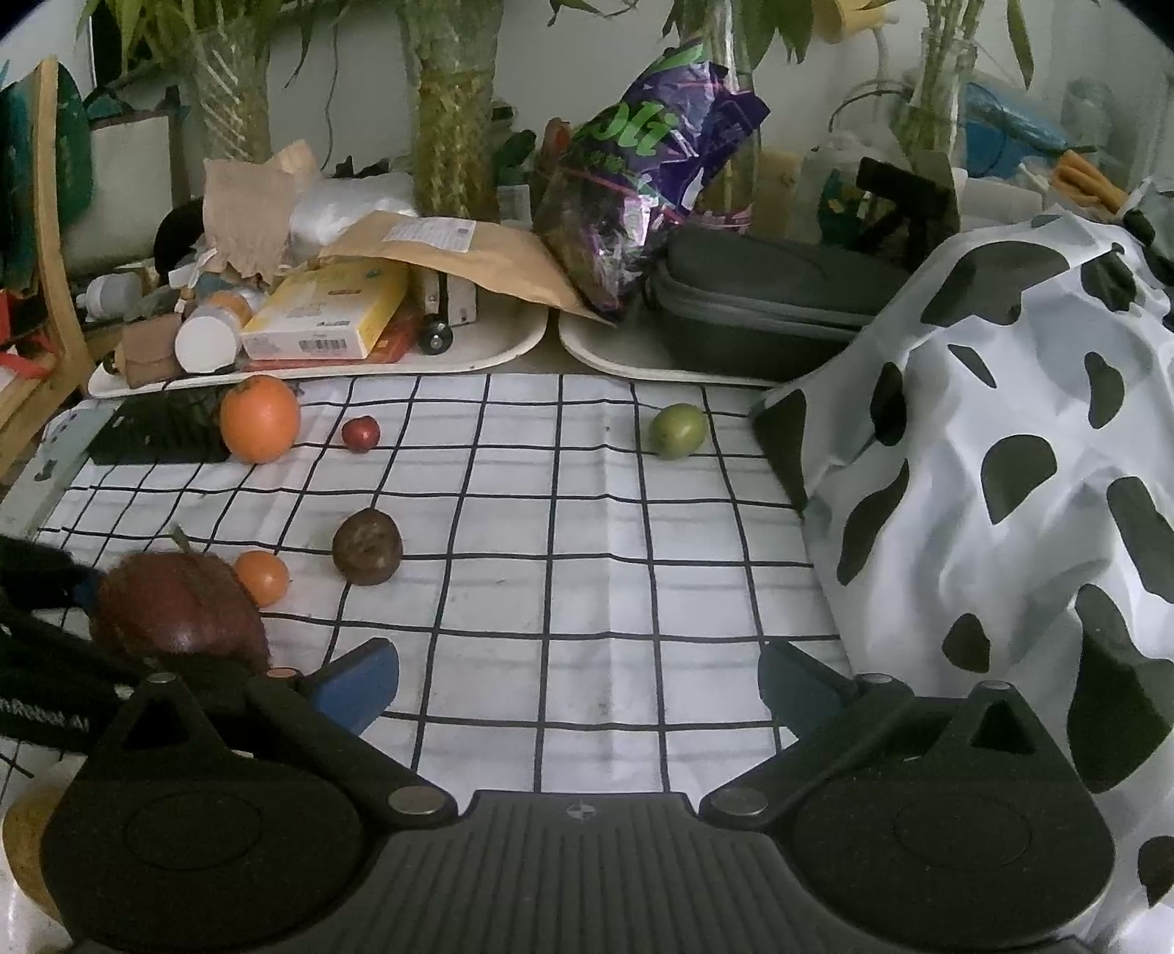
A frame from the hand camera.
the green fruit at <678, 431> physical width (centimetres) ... 3.2
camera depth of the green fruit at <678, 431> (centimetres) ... 28.5
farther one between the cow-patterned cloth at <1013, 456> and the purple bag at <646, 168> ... purple bag
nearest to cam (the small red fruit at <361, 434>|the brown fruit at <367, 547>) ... brown fruit
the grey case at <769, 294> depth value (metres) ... 0.288
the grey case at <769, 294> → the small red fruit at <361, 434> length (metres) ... 0.246
